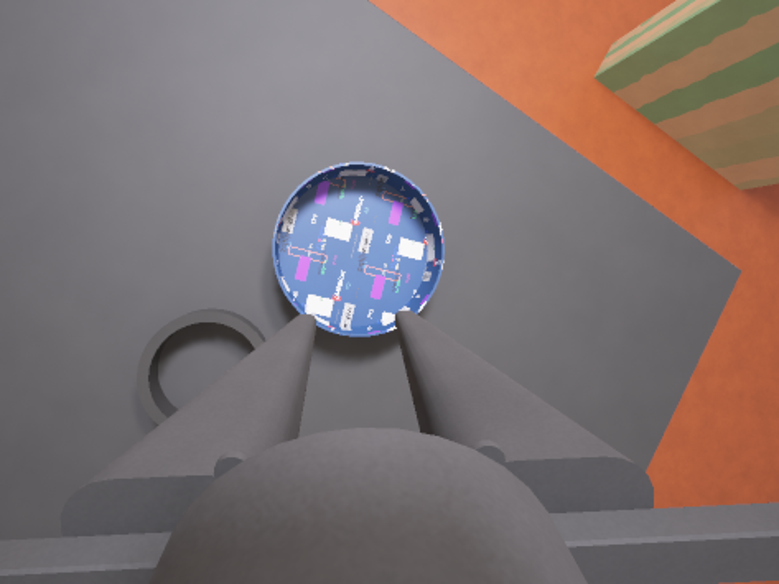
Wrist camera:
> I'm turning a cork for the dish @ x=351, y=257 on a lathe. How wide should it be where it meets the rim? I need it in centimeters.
12.5
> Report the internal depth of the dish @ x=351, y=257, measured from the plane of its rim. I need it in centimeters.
2.6
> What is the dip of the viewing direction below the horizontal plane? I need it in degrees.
75
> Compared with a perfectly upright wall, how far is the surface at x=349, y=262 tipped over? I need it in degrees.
90
